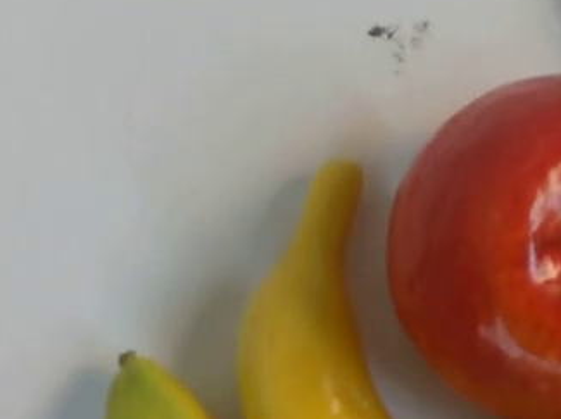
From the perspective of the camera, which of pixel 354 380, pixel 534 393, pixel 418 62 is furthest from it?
pixel 418 62

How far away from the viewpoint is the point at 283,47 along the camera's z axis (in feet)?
0.96

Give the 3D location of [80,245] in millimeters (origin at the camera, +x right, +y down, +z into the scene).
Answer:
(-56, 10, 298)

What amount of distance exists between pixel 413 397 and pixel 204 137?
94mm

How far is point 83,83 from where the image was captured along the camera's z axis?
29.9 cm

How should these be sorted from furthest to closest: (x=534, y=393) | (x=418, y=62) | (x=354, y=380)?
1. (x=418, y=62)
2. (x=354, y=380)
3. (x=534, y=393)

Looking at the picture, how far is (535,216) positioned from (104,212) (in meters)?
0.13

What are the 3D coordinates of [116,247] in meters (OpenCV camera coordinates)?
(-0.046, 0.011, 0.297)

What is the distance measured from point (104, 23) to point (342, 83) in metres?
0.07

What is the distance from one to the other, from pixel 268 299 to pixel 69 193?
0.07m

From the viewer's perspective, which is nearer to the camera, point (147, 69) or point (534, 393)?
point (534, 393)

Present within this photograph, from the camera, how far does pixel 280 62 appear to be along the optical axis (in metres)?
0.29

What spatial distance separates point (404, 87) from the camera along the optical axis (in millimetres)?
291

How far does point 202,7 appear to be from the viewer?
29.6cm

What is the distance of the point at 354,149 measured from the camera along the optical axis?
0.957 ft

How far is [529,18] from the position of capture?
0.945 ft

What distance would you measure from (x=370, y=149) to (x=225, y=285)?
2.20 inches

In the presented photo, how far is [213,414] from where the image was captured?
29.2cm

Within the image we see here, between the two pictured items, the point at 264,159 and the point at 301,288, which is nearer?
the point at 301,288

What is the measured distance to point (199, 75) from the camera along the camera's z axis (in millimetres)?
296

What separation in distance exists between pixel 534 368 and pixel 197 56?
0.439ft

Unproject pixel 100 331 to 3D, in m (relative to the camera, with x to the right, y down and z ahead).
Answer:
(-0.051, 0.035, 0.297)

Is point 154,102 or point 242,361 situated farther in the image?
point 154,102
